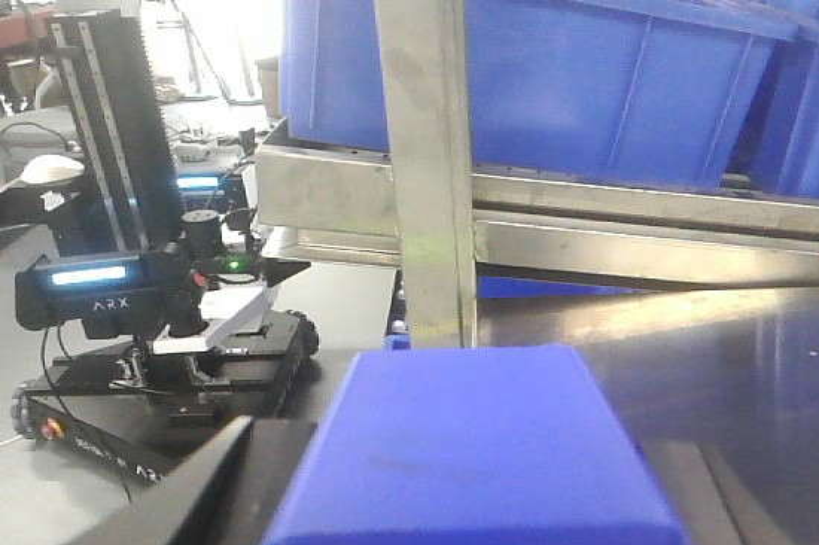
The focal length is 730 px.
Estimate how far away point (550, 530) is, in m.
0.071
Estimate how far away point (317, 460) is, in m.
0.086
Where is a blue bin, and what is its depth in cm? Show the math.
Position in the image: (474, 532)
Edge pixels: (270, 530), (684, 530)
Size in the image = 684 - 270 = 414 px
Real size ≈ 4.0 cm
Distance = focal length * real size / size in the image = 730 * 4.0 / 414 = 7.1 cm
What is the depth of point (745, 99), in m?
0.704
